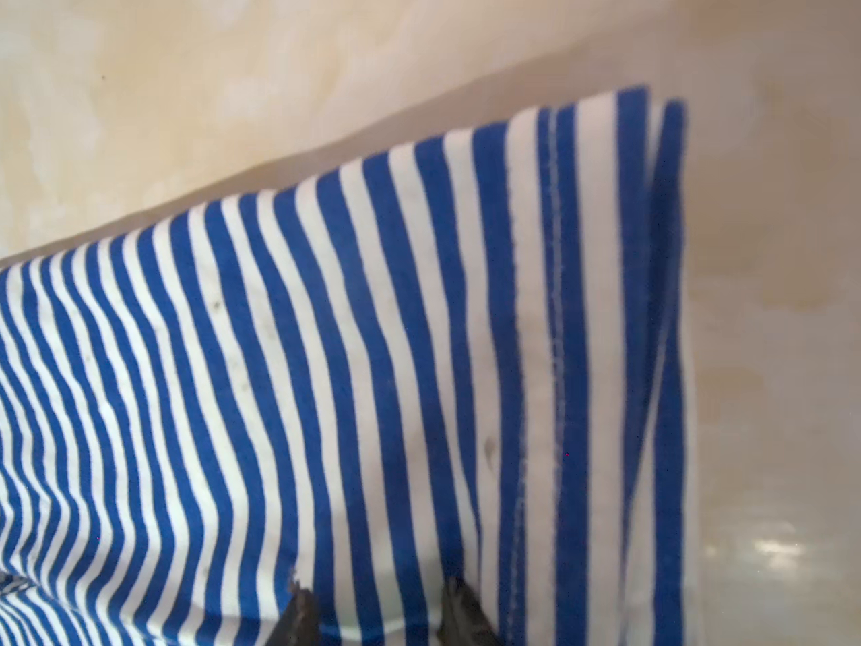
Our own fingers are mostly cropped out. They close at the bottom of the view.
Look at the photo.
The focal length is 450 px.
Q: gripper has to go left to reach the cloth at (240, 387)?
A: Yep
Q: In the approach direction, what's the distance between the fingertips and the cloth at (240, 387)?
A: 1.0 inches
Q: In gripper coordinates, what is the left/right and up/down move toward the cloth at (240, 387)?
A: 1.3 inches left, 1.5 inches up
